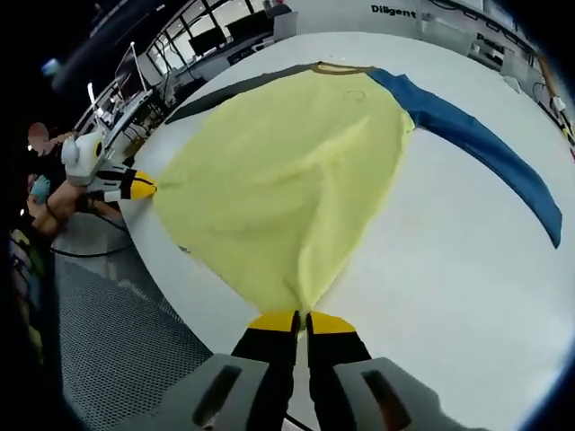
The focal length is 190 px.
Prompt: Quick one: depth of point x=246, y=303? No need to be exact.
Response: 14 cm.

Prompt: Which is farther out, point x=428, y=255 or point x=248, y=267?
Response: Point x=248, y=267, I'd say.

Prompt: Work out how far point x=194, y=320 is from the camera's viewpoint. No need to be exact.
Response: I'd estimate 14 cm.

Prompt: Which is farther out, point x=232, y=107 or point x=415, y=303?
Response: Point x=232, y=107 sits farther back.

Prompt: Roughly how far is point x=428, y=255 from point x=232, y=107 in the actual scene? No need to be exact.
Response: Somewhere around 37 cm.

